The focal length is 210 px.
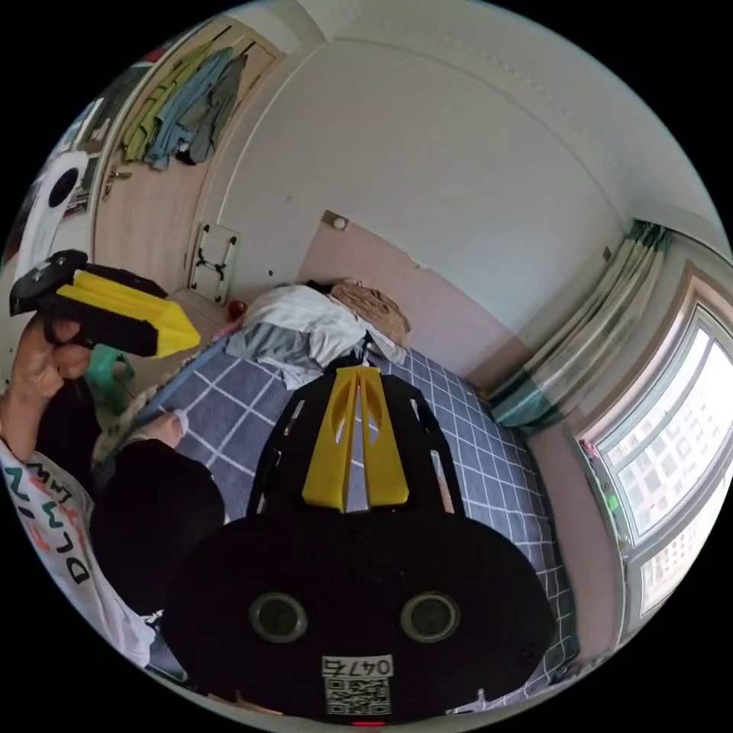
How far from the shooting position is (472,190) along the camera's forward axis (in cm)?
104.6

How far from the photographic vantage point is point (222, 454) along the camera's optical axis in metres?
0.545

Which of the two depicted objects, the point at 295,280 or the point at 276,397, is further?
the point at 295,280

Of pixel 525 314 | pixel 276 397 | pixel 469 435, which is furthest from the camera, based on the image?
pixel 525 314

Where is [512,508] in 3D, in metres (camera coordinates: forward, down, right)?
(0.895, 0.783, 0.819)

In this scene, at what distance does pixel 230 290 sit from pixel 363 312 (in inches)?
56.88

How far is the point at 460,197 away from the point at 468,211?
0.116 m

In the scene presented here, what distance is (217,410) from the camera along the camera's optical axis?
629 millimetres

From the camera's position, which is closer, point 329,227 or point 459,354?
point 329,227

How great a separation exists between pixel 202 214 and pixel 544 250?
2.932 meters

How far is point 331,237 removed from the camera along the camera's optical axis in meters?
1.407

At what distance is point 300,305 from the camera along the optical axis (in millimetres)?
962

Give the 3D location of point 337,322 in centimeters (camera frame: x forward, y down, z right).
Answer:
(103.4, -23.3, -14.7)

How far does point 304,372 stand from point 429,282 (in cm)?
114.2

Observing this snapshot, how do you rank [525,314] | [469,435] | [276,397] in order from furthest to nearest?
1. [525,314]
2. [469,435]
3. [276,397]

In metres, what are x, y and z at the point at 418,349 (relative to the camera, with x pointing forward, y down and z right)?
(1.785, -0.175, 0.435)

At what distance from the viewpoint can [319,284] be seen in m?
1.622

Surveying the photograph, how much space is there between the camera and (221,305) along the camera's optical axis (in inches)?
71.79

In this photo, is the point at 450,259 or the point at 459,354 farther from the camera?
the point at 459,354

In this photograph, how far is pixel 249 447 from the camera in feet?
2.004

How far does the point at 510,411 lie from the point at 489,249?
124.2cm

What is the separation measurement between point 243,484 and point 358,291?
1310 millimetres

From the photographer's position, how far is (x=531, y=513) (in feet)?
2.999
